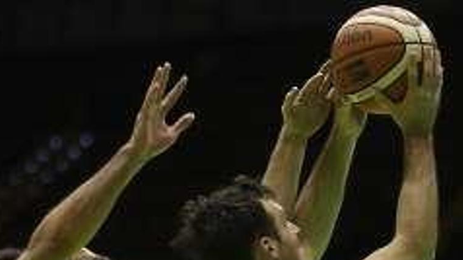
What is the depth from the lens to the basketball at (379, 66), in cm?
711.5
